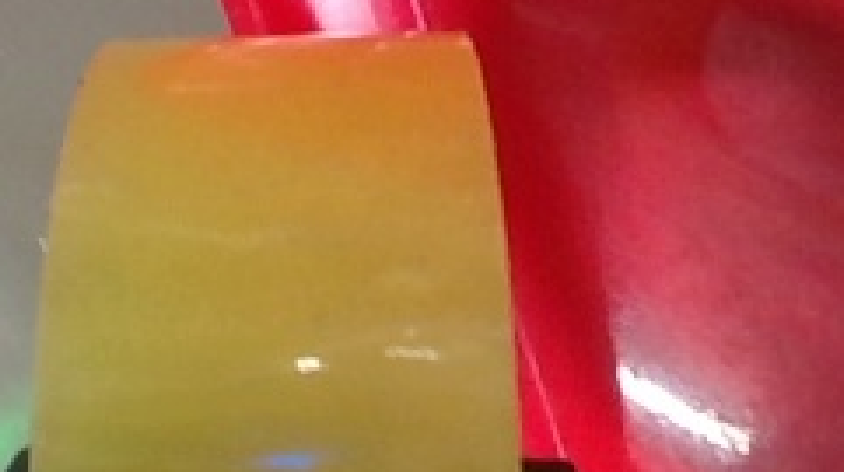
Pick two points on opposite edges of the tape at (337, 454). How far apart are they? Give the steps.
Real size ≈ 4.9 cm
Edges: (33, 454), (516, 454)
Size in pixels = 516 - 33 = 483 px
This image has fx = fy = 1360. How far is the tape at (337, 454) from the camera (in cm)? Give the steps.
Depth = focal length · real size / size in pixels = 1360 · 4.9 / 483 = 13.8 cm
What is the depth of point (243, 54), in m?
0.173
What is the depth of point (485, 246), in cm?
14.7
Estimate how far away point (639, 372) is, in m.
0.262
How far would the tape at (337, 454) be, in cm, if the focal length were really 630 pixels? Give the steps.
Depth = focal length · real size / size in pixels = 630 · 4.9 / 483 = 6.4 cm
